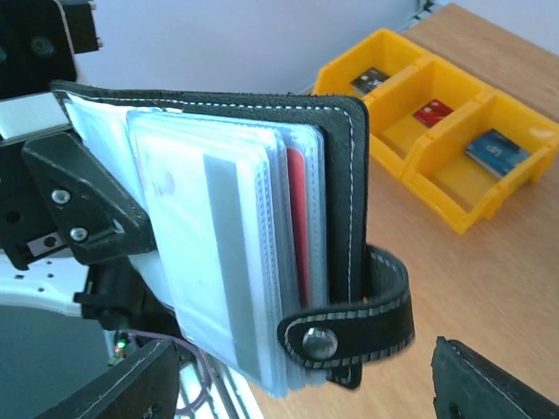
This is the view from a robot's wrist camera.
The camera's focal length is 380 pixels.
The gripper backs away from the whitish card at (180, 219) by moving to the right.
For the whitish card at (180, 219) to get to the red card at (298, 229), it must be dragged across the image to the right.
